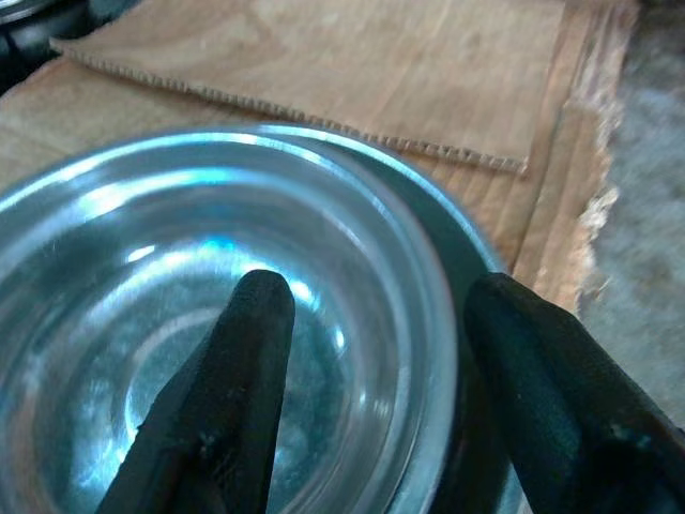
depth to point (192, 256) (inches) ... 6.0
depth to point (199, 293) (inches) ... 5.9
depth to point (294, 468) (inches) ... 4.7
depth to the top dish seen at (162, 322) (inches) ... 5.7
